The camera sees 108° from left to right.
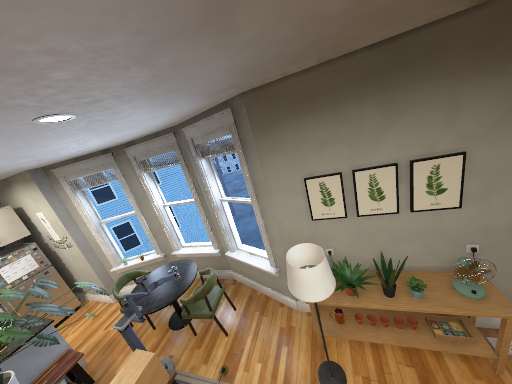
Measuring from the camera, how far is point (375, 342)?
1.932 m

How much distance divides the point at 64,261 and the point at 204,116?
4.361 m

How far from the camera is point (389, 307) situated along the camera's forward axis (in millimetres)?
1690

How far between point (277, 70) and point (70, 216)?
14.197 feet

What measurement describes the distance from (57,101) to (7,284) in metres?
4.438

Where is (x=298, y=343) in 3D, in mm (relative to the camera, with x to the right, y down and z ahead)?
(521, 1857, 2302)

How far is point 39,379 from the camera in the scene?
2.273 metres

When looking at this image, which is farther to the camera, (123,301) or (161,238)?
(161,238)

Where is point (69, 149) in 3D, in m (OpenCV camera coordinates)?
(-2.233, -0.509, 2.248)

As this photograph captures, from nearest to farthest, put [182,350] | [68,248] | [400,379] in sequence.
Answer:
[400,379] → [182,350] → [68,248]

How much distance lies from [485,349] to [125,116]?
3659mm

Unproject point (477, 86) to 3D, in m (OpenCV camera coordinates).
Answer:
(1.574, -0.750, 1.334)

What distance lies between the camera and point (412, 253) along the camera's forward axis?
191.7cm

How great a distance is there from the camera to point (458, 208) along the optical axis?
1.629 meters

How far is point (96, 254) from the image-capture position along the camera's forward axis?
3732 millimetres

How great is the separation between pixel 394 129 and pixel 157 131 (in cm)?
299.0

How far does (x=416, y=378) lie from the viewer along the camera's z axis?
1.767m

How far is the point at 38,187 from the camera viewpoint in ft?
10.231

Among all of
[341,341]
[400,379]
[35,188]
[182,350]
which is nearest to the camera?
[400,379]

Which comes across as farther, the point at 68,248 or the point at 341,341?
the point at 68,248

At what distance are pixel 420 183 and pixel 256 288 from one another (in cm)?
273.1

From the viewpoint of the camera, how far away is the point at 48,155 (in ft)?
7.381

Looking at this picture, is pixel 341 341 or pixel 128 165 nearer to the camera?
pixel 341 341
